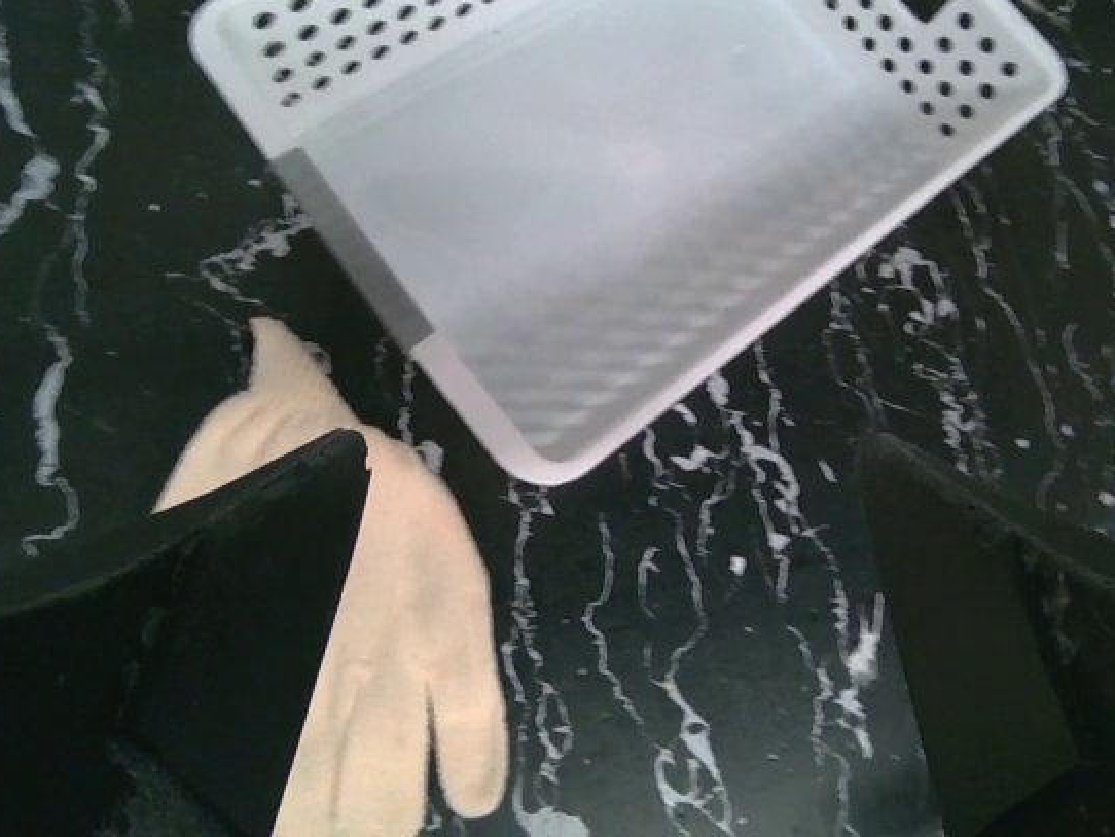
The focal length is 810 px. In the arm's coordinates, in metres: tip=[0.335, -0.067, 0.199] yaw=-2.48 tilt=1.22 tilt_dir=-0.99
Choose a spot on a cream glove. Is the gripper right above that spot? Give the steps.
Cream glove: pixel (385, 611)
Going straight down, the gripper lands at: (510, 551)
Gap right in the picture: about -0.046 m
Gap up in the picture: about -0.025 m
Picture right, in the arm's axes = (cos(yaw), sin(yaw)) = (cos(-2.48), sin(-2.48)) = (-0.789, -0.614)
Picture up, in the arm's axes = (-sin(yaw), cos(yaw)) = (0.614, -0.789)
Move = gap right * picture right + gap up * picture up = -0.046 * (-0.789, -0.614) + (-0.025) * (0.614, -0.789) = (0.021, 0.048) m
New position = tip + move = (0.335, -0.067) + (0.021, 0.048) = (0.356, -0.019) m
Length of the move = sqrt(0.021^2 + 0.048^2) = 0.052 m
Lined up (within 0.02 m)? 0.052 >= 0.02, so no
